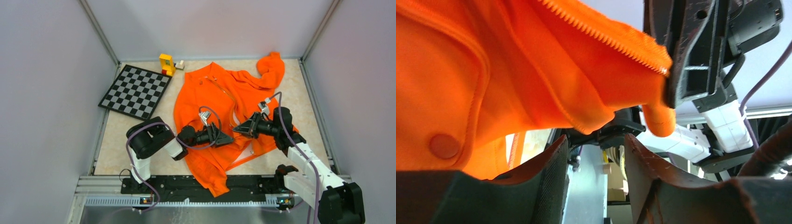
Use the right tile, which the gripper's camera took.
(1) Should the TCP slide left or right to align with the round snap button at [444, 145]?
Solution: left
